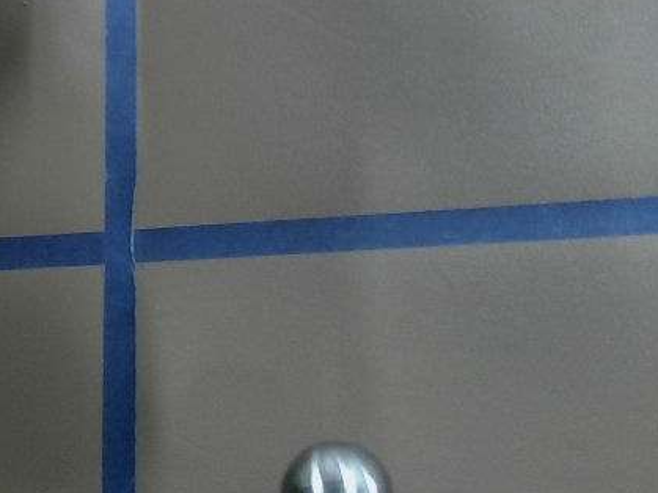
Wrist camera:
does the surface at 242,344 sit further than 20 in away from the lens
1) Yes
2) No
2)
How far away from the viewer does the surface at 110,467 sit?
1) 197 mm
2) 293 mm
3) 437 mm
1)
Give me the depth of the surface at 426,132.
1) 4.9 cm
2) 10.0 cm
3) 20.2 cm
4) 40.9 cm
3)
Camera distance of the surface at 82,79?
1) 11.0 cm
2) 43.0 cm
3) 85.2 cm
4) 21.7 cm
4)
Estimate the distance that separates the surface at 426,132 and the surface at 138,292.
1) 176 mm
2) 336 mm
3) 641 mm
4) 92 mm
4)
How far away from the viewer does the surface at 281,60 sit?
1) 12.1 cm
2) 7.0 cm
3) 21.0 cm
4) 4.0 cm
3)
